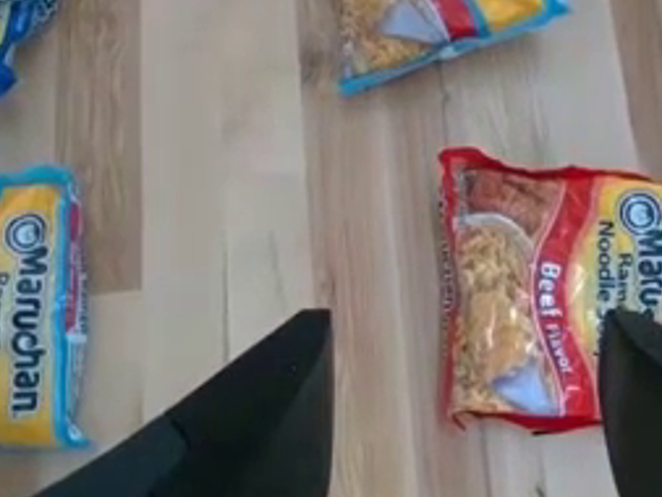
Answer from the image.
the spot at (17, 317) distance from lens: 409 millimetres.
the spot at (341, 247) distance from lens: 438 millimetres.
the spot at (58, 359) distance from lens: 410 millimetres.
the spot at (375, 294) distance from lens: 431 millimetres.
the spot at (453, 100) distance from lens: 452 millimetres.
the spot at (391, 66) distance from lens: 439 millimetres.
